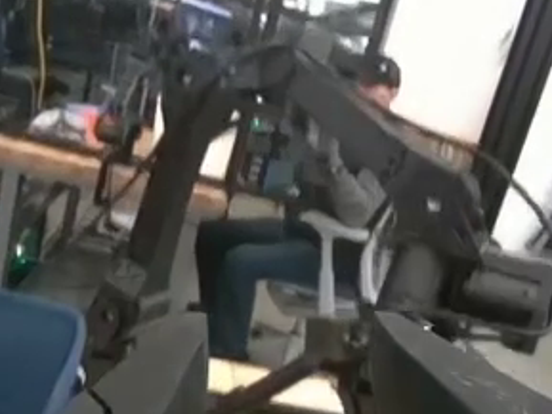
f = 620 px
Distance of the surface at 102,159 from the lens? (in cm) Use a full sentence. Seen from the camera, the surface at 102,159 lies at a depth of 185.2cm.
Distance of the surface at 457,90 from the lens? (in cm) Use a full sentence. Seen from the camera, the surface at 457,90 lies at a depth of 453.9cm.
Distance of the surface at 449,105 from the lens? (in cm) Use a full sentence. Seen from the camera, the surface at 449,105 lies at a depth of 457.6cm.
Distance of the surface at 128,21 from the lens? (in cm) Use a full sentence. Seen from the camera, the surface at 128,21 lies at a depth of 414.5cm.
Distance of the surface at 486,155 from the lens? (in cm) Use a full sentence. Seen from the camera, the surface at 486,155 lies at a depth of 67.3cm.
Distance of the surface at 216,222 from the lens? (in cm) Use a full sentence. Seen from the camera, the surface at 216,222 lies at a depth of 195.2cm.
